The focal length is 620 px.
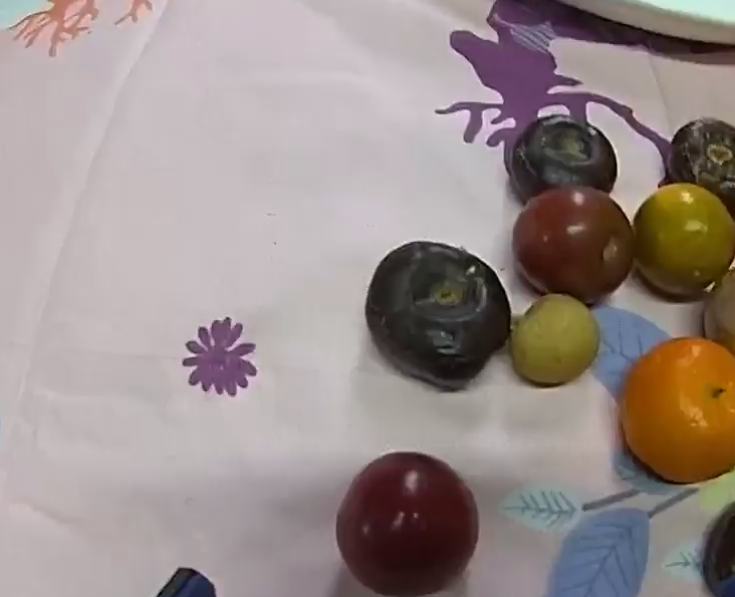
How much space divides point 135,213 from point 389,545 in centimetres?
16.9

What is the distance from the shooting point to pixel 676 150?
22.4 centimetres

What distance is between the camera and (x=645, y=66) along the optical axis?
10.44 inches

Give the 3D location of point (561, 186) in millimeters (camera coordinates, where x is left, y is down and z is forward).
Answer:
(-68, -42, 213)

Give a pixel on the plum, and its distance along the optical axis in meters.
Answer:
(406, 524), 0.145 meters

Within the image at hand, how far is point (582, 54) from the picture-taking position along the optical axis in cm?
26.9

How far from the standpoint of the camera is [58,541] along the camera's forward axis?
179 mm

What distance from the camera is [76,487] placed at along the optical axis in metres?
0.188

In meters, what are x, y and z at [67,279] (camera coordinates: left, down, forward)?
(0.121, -0.011, 0.228)

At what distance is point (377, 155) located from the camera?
246 mm

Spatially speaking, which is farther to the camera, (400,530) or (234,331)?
(234,331)

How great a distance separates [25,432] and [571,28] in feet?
0.989

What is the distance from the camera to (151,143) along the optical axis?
258mm

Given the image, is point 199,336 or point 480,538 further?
point 199,336

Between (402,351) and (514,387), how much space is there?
4.0 cm

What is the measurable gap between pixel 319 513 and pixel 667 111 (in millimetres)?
226

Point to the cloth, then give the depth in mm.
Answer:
(165, 211), 240 mm

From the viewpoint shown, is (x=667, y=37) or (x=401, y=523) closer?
(x=401, y=523)

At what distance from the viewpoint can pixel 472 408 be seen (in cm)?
19.2
